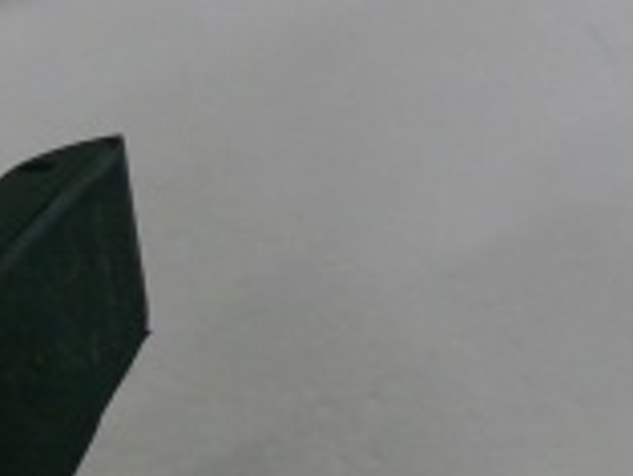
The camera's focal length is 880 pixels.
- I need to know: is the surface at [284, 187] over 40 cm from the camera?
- No.
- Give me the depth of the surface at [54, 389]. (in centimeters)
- About 8.7 cm.
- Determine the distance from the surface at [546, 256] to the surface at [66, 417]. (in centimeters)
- About 10.4 cm.
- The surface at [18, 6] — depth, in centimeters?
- About 19.6 cm.
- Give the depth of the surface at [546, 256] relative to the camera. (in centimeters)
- About 16.6 cm.
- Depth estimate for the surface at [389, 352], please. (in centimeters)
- About 15.9 cm.
